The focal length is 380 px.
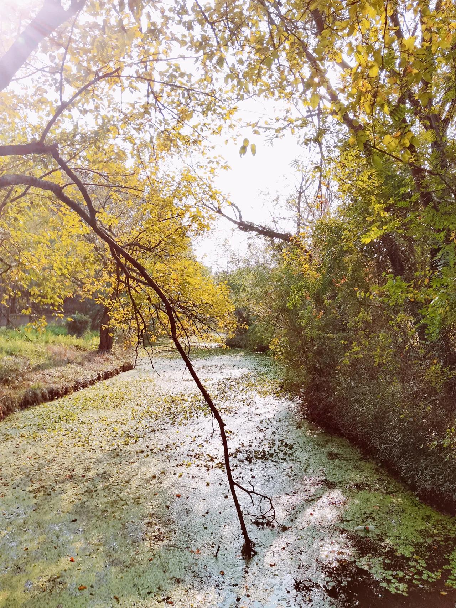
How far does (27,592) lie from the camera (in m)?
2.70

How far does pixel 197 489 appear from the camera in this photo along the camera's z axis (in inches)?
176

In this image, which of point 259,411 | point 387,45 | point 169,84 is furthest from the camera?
point 259,411

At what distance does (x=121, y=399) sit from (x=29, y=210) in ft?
15.2

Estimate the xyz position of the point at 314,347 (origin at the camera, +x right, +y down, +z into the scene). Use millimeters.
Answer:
(1586, 804, 7008)

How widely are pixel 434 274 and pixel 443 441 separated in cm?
158

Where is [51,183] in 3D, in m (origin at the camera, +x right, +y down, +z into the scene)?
(-1.07, -0.73, 2.30)

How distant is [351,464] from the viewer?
514 centimetres

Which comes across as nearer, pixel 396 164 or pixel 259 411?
pixel 396 164

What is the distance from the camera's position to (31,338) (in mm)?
11773

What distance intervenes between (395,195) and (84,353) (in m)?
10.7

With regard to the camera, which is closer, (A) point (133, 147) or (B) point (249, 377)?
(A) point (133, 147)

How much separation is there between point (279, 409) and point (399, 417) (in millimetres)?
4043

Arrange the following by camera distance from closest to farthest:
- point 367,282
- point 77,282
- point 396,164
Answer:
point 396,164
point 367,282
point 77,282

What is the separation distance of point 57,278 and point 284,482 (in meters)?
5.17

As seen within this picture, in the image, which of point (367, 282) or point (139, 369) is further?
point (139, 369)

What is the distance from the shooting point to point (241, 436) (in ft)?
21.1

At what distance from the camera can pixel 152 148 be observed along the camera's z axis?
13.9ft

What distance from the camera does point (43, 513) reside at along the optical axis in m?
3.80

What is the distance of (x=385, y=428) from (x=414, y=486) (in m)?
0.71

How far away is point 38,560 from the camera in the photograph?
3053 mm

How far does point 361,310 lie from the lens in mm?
5168

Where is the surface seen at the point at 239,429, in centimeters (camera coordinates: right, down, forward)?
(21, 225, 682)
